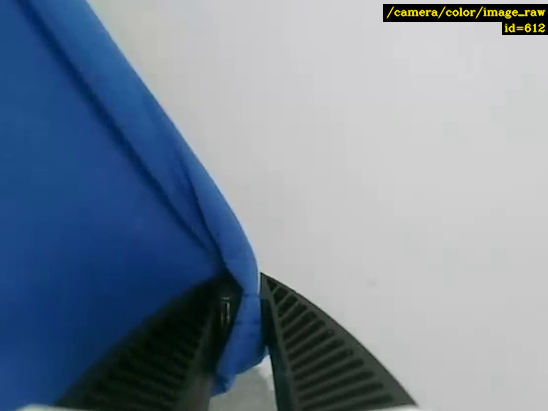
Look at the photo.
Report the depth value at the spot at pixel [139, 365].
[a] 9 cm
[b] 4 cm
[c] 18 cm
a

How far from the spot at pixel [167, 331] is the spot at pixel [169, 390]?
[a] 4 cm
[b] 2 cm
b

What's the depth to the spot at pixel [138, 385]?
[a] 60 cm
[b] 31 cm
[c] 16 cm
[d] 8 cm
d

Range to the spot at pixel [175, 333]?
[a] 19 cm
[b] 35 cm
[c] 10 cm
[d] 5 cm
c

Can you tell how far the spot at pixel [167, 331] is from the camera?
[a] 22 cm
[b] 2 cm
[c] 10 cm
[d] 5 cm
c

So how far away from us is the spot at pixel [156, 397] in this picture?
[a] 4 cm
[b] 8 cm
b

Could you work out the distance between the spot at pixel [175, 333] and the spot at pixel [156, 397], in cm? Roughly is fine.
2 cm.

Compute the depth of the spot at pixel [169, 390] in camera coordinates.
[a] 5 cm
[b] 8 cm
b

